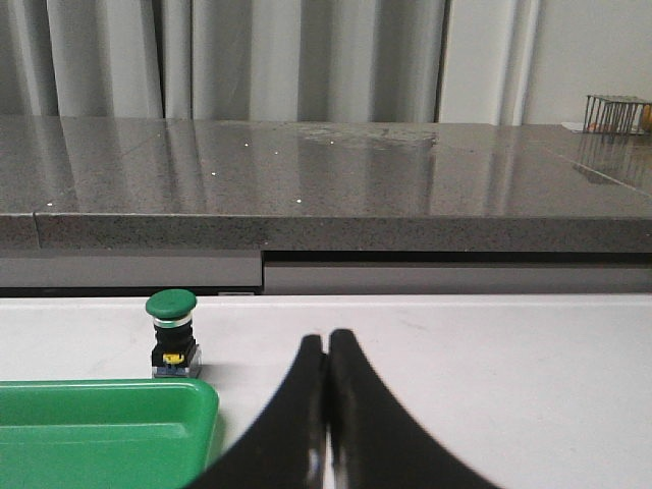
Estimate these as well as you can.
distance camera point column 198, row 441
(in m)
0.333 m.
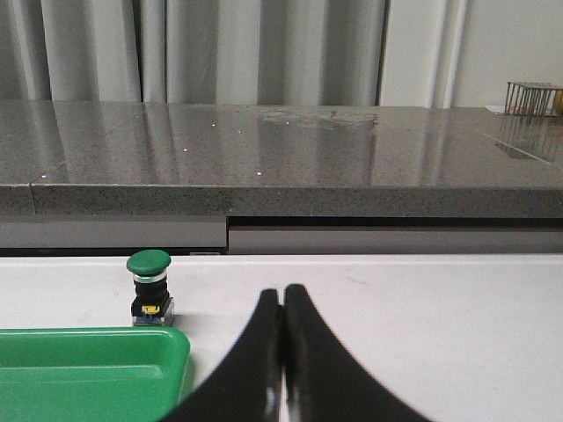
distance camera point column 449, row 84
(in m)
1.073 m.
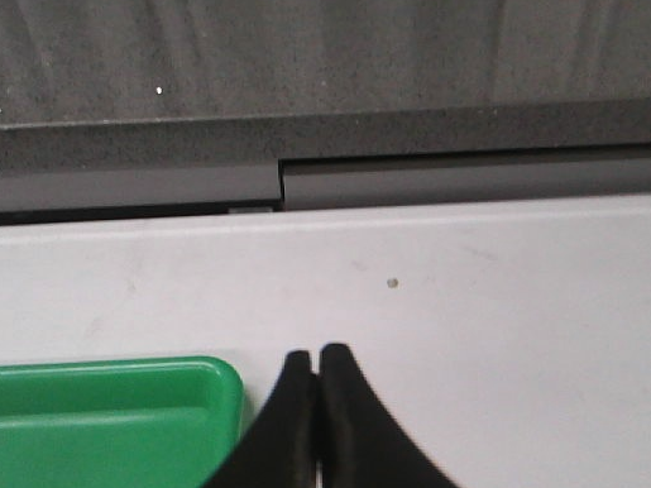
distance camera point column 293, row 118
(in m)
0.477 m.
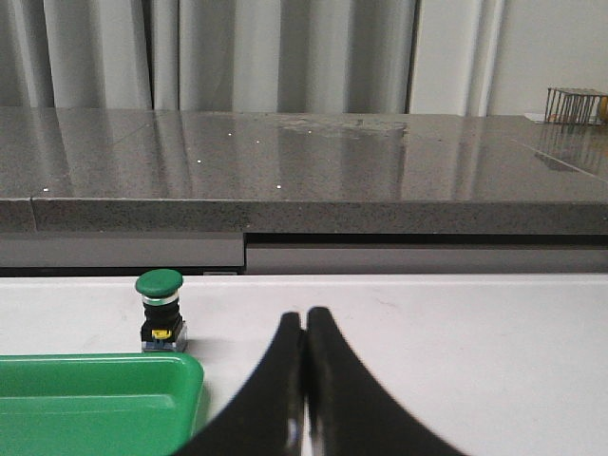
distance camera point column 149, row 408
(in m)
0.365 m.
